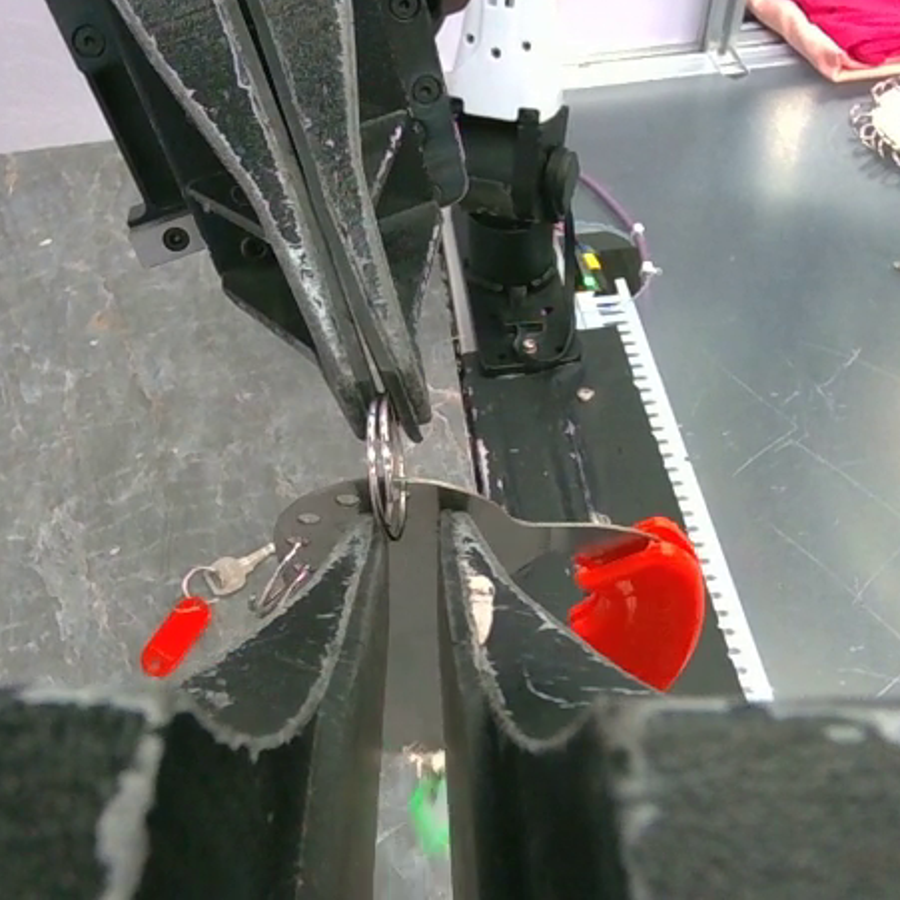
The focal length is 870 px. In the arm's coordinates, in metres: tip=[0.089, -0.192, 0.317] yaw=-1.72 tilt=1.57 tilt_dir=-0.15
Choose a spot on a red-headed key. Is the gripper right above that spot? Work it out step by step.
Red-headed key: pixel (180, 629)
Going straight down, the gripper lands at: (409, 531)
Error right in the image: about -0.162 m
Error up in the image: about 0.138 m, after correcting for the viewing angle (in raw pixels, the point is below the landing spot)
Image right, in the arm's axes = (cos(yaw), sin(yaw)) = (cos(-1.72), sin(-1.72)) = (-0.149, -0.989)
Image up, in the arm's axes = (-sin(yaw), cos(yaw)) = (0.989, -0.149)
Move = error right * image right + error up * image up = -0.162 * (-0.149, -0.989) + 0.138 * (0.989, -0.149) = (0.161, 0.140) m
New position = tip + move = (0.089, -0.192) + (0.161, 0.140) = (0.250, -0.052) m
Distance to move = sqrt(0.161^2 + 0.140^2) = 0.213 m
Lined up (within 0.02 m)? 0.213 >= 0.02, so no
